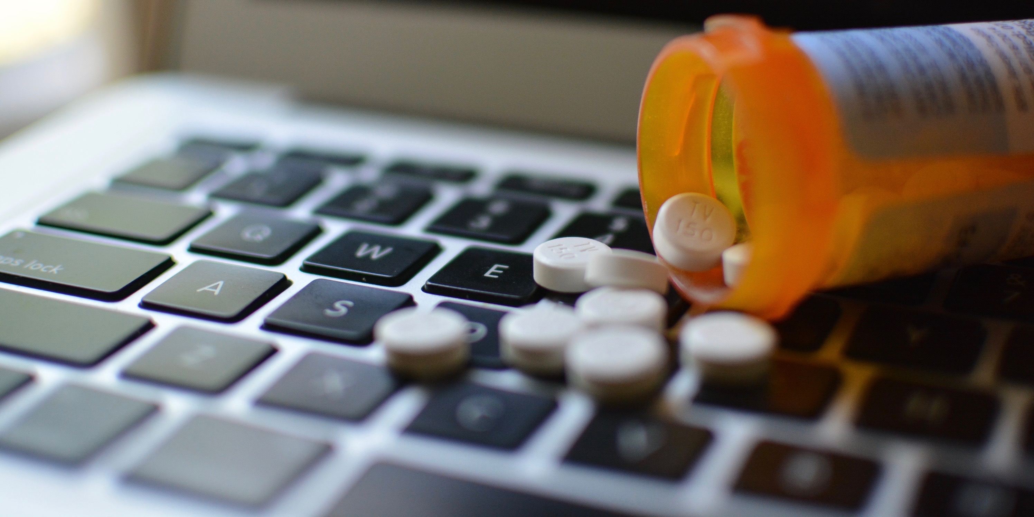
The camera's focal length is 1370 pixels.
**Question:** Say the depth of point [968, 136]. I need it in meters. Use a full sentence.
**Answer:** From the viewpoint of this photo, point [968, 136] is 0.160 meters away.

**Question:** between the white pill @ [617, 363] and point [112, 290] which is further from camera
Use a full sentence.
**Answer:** When the white pill @ [617, 363] and point [112, 290] are compared by camera distance, the farther is point [112, 290].

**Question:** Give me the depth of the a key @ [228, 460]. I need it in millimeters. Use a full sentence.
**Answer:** The a key @ [228, 460] is at a depth of 142 millimeters.

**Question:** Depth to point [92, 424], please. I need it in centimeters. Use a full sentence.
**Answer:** The camera sees point [92, 424] at a depth of 14.8 centimeters.

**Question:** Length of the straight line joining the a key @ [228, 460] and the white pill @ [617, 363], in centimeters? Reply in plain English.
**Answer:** Straight-line distance, the a key @ [228, 460] to the white pill @ [617, 363]: 4.2 centimeters.

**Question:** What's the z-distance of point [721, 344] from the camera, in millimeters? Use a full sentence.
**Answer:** From the lens, point [721, 344] is about 150 millimeters away.

